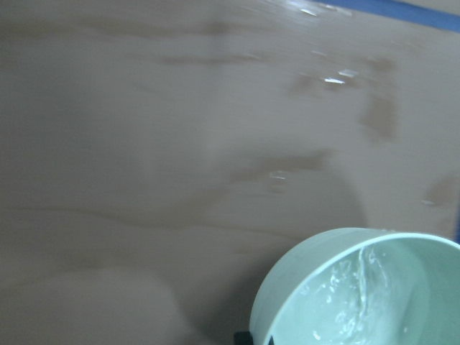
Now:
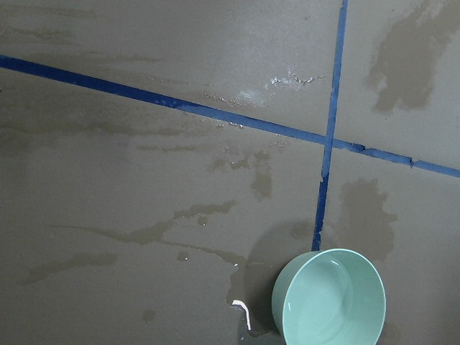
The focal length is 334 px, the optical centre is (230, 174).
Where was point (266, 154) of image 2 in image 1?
[388, 63]
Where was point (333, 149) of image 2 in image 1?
out of view
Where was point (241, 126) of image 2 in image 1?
[346, 10]
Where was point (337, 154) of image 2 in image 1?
out of view
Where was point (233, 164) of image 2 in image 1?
[329, 82]
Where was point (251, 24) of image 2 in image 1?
out of view
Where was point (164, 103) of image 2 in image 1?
out of view
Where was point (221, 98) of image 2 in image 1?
out of view
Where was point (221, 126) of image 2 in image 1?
[310, 10]
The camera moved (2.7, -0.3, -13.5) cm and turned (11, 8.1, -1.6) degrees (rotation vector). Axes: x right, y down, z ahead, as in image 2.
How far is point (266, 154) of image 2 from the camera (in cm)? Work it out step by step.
In image 1: (388, 63)
Lens distortion: small
Without the rotation = (388, 63) rotated by (-11, -8.1, 1.6) degrees = (330, 138)
Parallax in x = 330 − 266 = 64 px
Pixels from centre = 330 − 230 = 100 px
Depth = (focal length × move right − pixels from centre × move ahead) ÷ parallax = (334 × 2.7 − 100 × (-13.5)) ÷ 64 = (901.8 − (-1350)) ÷ 64 = 2251.8 ÷ 64 = 35.2 cm
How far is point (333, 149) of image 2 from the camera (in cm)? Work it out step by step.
In image 1: out of view, so can't triangulate
Depth by eye ≈ 37.8 cm
